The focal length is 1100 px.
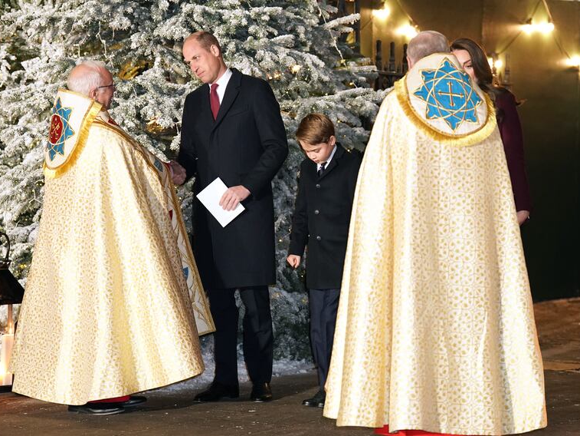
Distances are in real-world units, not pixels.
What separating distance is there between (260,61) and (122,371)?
2.54m

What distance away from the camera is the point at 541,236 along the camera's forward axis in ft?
35.9

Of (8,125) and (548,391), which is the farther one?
(8,125)

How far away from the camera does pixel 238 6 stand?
7026 millimetres

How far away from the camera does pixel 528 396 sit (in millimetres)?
4450

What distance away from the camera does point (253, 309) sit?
583 centimetres

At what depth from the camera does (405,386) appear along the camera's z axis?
14.1ft

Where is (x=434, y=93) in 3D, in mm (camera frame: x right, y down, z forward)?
(589, -507, 4476)

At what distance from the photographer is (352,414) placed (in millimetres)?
4384

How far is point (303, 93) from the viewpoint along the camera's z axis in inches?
283

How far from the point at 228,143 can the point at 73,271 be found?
43.6 inches

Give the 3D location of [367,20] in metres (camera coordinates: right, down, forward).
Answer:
(0.64, -1.64, 9.13)

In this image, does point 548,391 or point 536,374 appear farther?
point 548,391

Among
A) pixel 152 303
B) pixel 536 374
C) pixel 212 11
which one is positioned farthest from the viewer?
pixel 212 11

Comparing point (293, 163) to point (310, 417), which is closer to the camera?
point (310, 417)

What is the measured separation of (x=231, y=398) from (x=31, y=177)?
6.88 ft

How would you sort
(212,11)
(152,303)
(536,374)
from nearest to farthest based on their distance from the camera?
1. (536,374)
2. (152,303)
3. (212,11)

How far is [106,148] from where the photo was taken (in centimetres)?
534

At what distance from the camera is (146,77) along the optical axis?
6.88m

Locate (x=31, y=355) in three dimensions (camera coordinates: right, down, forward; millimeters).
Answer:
(-1269, 670, 5380)

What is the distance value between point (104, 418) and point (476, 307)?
193 cm

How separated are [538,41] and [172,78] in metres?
4.87

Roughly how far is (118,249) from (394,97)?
5.35 ft
